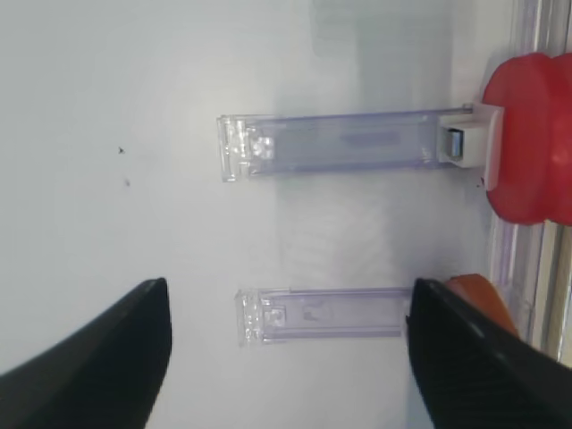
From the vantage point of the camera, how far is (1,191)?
0.28 m

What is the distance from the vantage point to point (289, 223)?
10.96 inches

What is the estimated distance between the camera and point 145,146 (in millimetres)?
268

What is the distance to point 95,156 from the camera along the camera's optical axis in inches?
10.67

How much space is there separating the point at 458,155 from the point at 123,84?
19.2 centimetres

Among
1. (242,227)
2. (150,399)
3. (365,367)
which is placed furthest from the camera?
(365,367)

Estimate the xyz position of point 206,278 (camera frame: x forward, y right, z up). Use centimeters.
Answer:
(29.1, -5.4, -5.6)

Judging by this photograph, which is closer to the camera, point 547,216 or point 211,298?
point 547,216

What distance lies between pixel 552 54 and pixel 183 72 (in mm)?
206

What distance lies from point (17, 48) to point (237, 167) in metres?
0.14

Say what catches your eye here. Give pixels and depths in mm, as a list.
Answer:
- tomato slices [529,138]: 189 mm

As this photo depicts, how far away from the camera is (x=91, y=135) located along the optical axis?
26.7 cm

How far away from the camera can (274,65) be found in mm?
252

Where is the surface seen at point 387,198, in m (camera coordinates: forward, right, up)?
(0.272, 0.062, -0.003)

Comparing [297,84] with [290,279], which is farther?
[290,279]

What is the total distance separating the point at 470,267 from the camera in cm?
28.2

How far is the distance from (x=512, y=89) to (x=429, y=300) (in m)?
0.14

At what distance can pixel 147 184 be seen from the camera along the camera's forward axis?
27.5 cm
